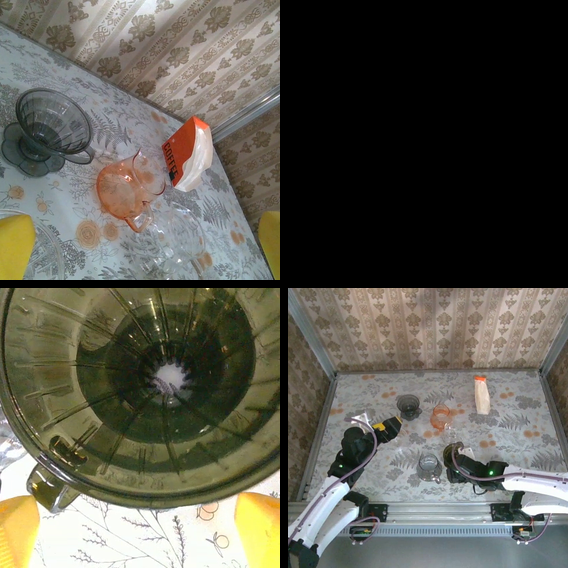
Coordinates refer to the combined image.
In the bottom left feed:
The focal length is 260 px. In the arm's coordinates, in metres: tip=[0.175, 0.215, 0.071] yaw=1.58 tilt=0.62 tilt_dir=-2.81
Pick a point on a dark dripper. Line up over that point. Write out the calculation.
Dark dripper: at (169, 372)
Where the gripper would land: (158, 482)
Gap right in the picture ≈ 0.009 m
Gap up in the picture ≈ 0.064 m
Picture right, in the arm's axes = (cos(yaw), sin(yaw)) = (cos(1.58), sin(1.58)) = (-0.009, 1.000)
Picture up, in the arm's axes = (-sin(yaw), cos(yaw)) = (-1.000, -0.009)
Move = gap right * picture right + gap up * picture up = 0.009 * (-0.009, 1.000) + 0.064 * (-1.000, -0.009) = (-0.064, 0.008) m
New position = tip + move = (0.175, 0.215) + (-0.064, 0.008) = (0.111, 0.223) m
Length of the move = sqrt((-0.064)^2 + 0.008^2) = 0.064 m
Lined up already (within 0.02 m)? 0.064 >= 0.02, so no
